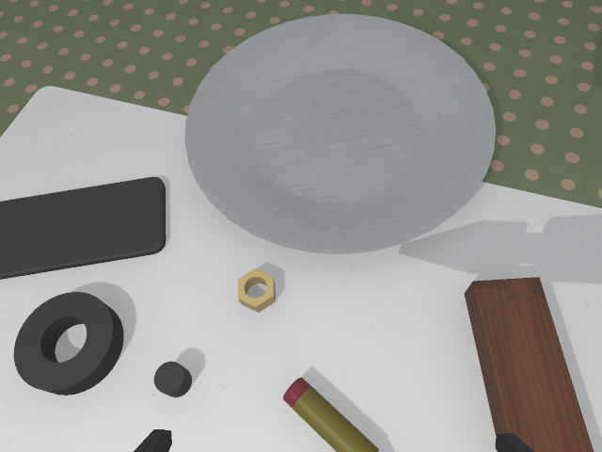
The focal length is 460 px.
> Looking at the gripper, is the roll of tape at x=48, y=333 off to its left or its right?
Left
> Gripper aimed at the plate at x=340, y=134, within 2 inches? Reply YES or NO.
NO
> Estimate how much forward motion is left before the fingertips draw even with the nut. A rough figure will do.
8 inches
